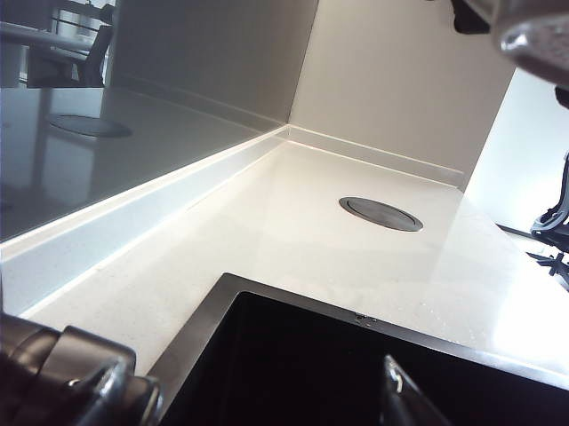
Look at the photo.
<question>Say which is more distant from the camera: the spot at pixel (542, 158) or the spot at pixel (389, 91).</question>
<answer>The spot at pixel (542, 158)</answer>
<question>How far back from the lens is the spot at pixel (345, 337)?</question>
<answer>0.376 metres</answer>
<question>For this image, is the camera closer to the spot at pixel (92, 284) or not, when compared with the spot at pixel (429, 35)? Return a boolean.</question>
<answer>True</answer>
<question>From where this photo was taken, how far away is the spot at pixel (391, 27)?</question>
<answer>1.165 metres</answer>
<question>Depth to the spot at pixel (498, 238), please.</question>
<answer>0.825 metres</answer>
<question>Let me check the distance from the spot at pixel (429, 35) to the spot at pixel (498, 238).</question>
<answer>0.652 metres</answer>
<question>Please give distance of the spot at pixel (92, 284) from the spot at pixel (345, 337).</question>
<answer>0.231 metres</answer>
